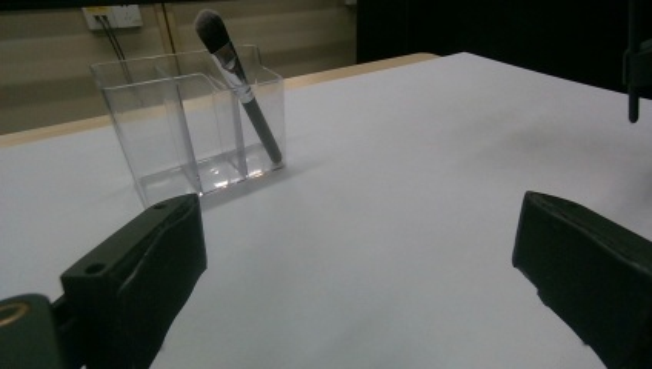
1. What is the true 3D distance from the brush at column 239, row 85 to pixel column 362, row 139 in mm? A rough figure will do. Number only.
159
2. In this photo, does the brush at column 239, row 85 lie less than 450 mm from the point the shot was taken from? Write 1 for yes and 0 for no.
1
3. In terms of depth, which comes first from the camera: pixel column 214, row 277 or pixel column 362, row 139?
pixel column 214, row 277
